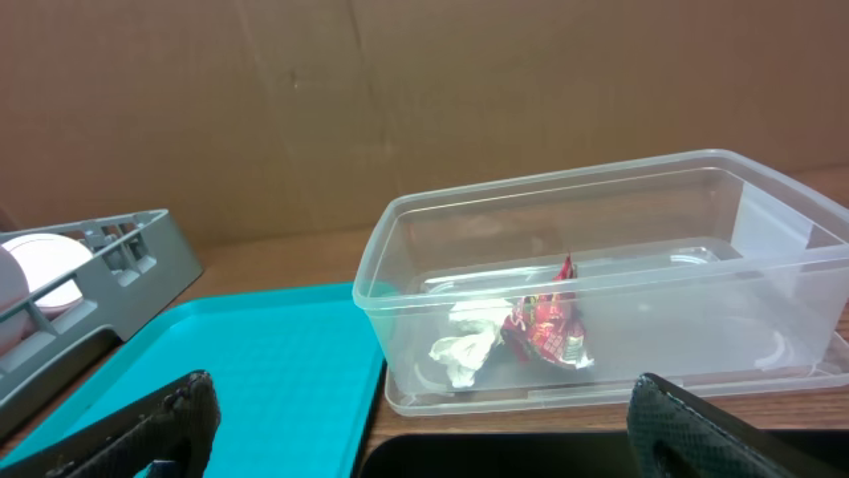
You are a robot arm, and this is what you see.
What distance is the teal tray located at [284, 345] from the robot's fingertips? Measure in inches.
14.5

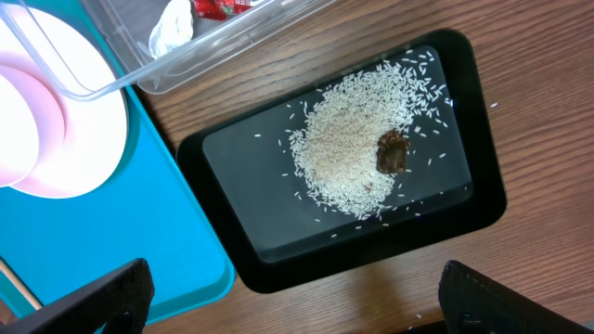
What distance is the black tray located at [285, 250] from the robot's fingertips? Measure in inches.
10.4

